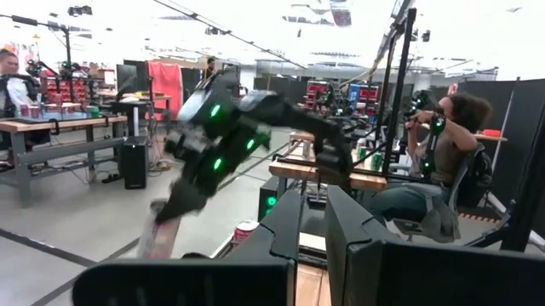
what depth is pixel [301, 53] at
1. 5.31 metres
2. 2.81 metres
1
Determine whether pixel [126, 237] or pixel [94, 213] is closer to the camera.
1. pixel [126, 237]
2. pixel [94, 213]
1
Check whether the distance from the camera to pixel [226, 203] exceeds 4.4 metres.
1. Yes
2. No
2
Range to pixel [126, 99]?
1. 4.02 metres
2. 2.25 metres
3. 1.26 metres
1
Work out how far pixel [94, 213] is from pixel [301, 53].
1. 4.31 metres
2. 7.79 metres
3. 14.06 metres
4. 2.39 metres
1
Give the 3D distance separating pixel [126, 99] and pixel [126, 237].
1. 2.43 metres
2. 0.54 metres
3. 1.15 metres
1
